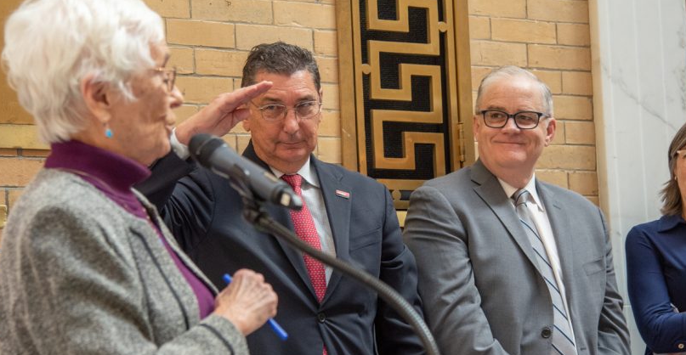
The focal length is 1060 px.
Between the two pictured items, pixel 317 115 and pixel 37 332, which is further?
pixel 317 115

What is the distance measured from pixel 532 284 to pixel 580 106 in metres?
1.27

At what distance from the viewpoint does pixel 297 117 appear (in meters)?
2.81

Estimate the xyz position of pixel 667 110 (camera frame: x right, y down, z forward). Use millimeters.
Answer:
(1250, -257, 4077)

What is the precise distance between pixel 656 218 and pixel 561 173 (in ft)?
1.36

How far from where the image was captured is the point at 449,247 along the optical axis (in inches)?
116

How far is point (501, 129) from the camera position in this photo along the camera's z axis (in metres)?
3.13

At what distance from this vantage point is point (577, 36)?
4.05 metres

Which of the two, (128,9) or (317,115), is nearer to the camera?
(128,9)

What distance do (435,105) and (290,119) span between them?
1058 millimetres

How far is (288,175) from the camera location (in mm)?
2819

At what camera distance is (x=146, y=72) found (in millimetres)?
1765

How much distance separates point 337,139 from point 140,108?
72.8 inches

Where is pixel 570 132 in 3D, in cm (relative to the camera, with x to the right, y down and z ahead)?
(86, -17, 400)

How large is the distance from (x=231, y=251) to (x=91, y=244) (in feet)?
3.51

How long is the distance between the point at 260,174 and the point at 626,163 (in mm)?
2571

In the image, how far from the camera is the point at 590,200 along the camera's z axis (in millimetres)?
4012

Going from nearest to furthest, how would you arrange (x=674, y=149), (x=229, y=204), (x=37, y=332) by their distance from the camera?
(x=37, y=332)
(x=229, y=204)
(x=674, y=149)

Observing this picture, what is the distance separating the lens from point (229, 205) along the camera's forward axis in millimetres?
2696

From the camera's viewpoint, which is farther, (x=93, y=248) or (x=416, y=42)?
(x=416, y=42)

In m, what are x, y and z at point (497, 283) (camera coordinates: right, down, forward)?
(0.43, 0.29, 2.93)

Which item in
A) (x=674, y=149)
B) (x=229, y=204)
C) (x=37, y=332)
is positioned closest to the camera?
(x=37, y=332)

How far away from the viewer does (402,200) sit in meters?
3.62
